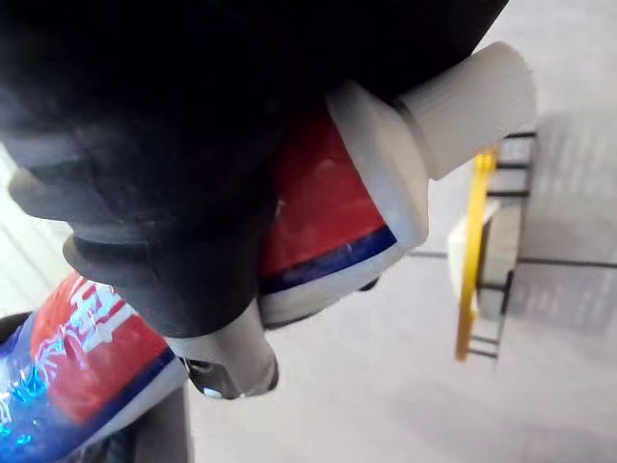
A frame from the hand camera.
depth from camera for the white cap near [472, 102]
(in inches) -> 3.1
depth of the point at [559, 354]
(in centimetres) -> 44.8
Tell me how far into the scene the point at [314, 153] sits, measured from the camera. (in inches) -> 2.9
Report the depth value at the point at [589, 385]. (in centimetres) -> 44.8
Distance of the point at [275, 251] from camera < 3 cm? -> No
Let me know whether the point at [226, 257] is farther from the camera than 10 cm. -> No
